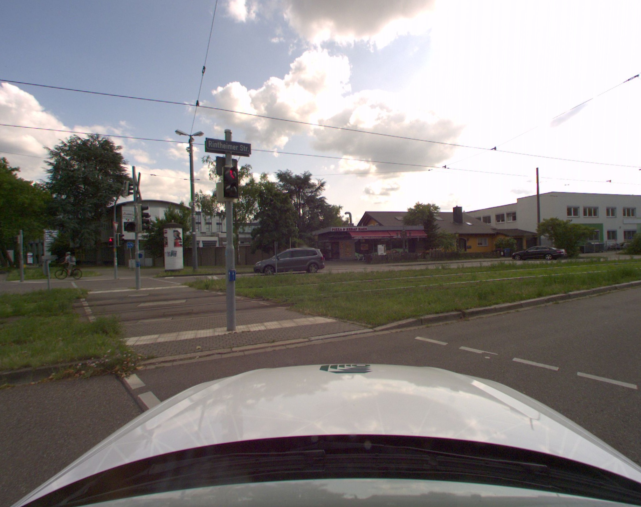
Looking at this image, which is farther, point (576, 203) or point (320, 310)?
point (576, 203)

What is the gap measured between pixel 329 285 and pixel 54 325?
772cm

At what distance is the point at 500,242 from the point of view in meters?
38.1

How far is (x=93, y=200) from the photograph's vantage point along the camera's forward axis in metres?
41.6

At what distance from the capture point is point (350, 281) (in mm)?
14044

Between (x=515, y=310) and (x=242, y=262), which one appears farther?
(x=242, y=262)

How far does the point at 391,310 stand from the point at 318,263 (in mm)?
14772

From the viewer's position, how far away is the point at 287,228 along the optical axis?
31923 mm

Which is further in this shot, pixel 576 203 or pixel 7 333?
pixel 576 203

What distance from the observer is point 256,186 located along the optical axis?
32843mm

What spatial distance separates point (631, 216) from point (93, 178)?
81885 millimetres

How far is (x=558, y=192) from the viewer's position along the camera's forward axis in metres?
44.2

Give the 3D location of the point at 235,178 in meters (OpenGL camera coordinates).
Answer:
(-1.51, 1.33, -5.65)

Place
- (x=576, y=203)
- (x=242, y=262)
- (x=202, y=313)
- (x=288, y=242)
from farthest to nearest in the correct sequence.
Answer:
(x=576, y=203), (x=242, y=262), (x=288, y=242), (x=202, y=313)

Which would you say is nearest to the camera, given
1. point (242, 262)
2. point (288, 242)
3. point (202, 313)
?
point (202, 313)

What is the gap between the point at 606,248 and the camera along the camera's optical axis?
40930mm

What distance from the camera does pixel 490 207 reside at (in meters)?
56.2

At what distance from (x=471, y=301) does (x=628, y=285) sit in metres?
6.50

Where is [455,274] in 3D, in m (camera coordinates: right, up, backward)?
(7.04, -1.06, -15.58)

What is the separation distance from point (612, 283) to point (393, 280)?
293 inches

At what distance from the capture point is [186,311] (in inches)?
321

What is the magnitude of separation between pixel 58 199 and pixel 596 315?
59.9 metres

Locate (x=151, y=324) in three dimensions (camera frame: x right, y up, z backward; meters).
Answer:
(-3.48, -1.44, -6.70)
